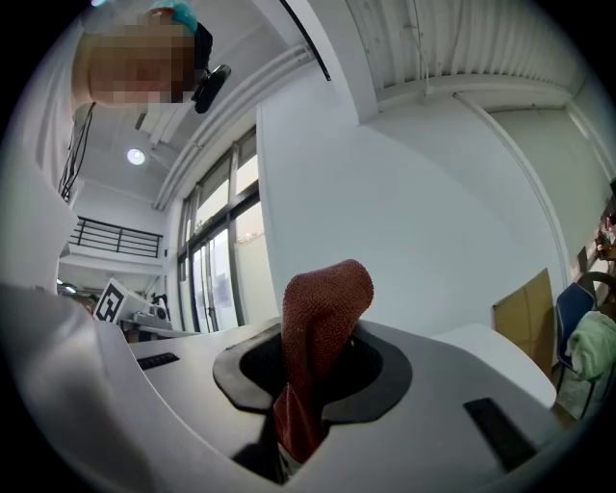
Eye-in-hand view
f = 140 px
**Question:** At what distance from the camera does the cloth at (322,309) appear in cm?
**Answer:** The depth is 6.7 cm.

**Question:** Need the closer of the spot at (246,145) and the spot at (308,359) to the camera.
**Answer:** Pretty sure it's the spot at (308,359).

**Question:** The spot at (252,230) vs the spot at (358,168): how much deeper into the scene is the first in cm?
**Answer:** It's 95.9 cm deeper.

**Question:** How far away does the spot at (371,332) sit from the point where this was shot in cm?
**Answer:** The spot at (371,332) sits about 7.6 cm away.

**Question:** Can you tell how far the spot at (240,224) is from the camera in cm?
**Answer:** It's about 216.4 cm away.

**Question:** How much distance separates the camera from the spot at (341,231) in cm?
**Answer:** That's 99.3 cm.

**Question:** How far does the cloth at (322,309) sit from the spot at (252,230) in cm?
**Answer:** It's about 210.4 cm.

